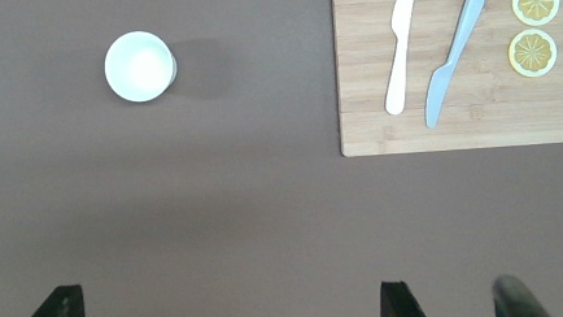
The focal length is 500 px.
Operator: If you wanted to hide one of these under the other, which would go underneath, the cup or the cutting board at pixel x=493, y=105?
1: the cup 2: the cutting board
Robot: 1: the cup
Operator: If a sorter got both items wrong, which would it have put in the 'large' bin: the cutting board at pixel x=493, y=105 or the cup?
1: the cutting board 2: the cup
Robot: 2: the cup
Operator: Between the cup and the image centre, which has the smaller pixel x-coordinate, the centre or the object?
1: the object 2: the centre
Robot: 1: the object
